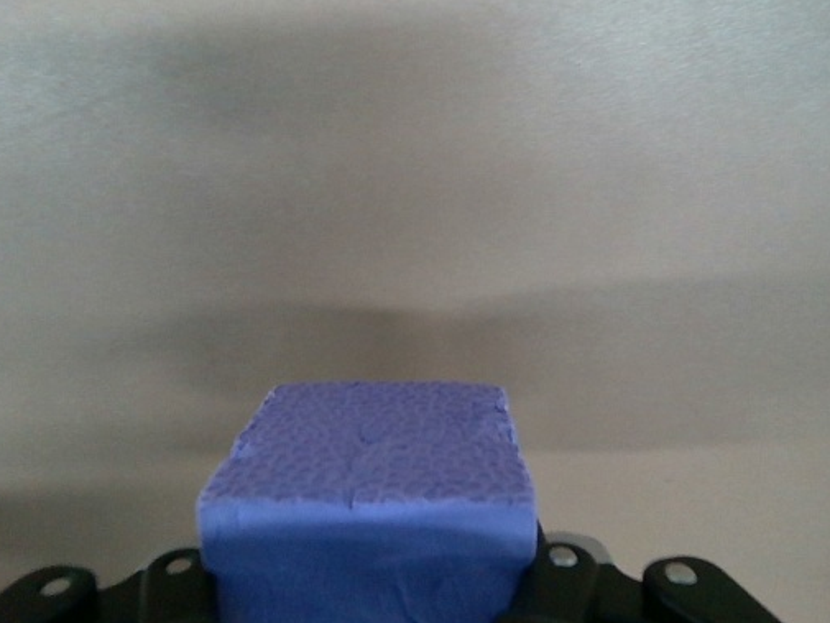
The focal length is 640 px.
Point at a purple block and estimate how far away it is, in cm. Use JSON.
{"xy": [368, 526], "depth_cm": 10.4}
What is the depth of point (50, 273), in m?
0.226
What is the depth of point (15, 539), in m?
0.265
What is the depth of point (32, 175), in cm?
21.5
